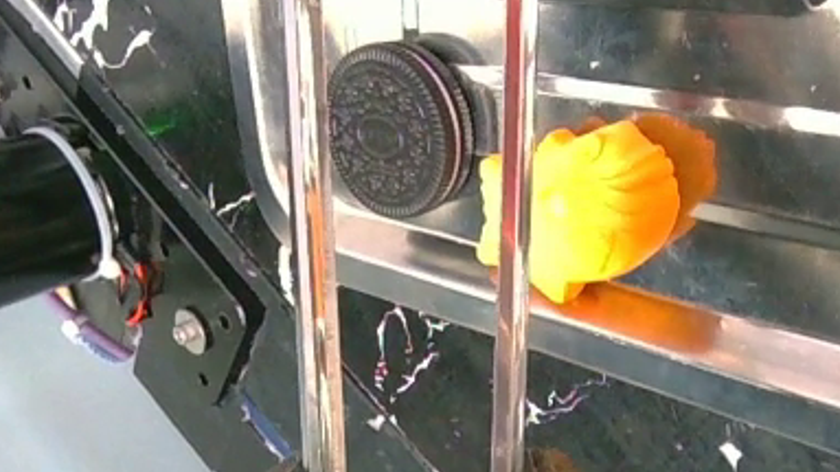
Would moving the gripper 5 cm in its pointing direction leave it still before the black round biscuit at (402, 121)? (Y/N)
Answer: Y
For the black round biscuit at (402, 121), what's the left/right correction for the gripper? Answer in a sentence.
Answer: The side-to-side move that centers the gripper on the black round biscuit at (402, 121) is 0.7 cm left.
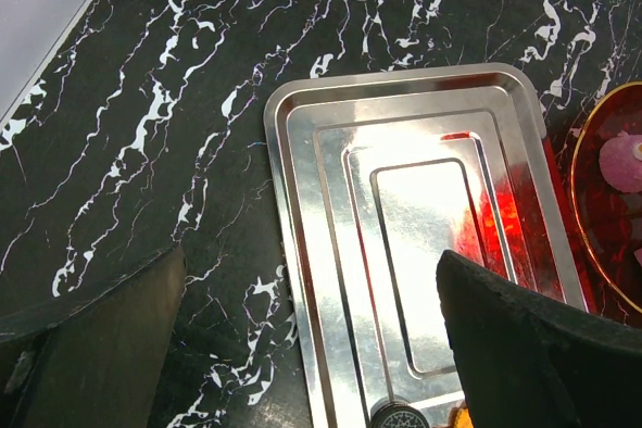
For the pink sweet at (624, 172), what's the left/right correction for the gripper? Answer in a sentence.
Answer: The side-to-side move that centers the gripper on the pink sweet at (624, 172) is 28.1 cm right.
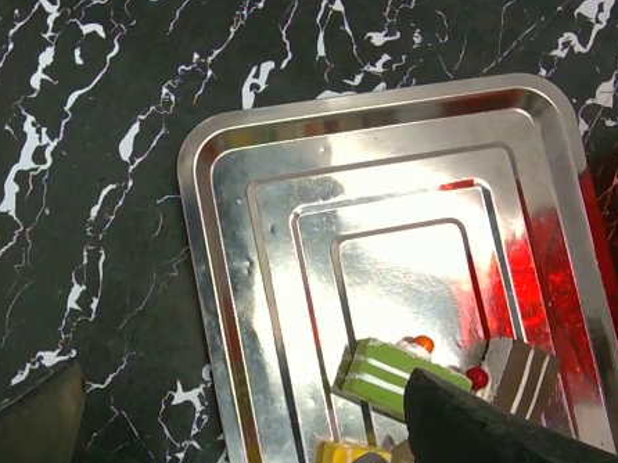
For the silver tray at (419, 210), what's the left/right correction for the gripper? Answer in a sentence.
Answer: The side-to-side move that centers the gripper on the silver tray at (419, 210) is 10.9 cm right.
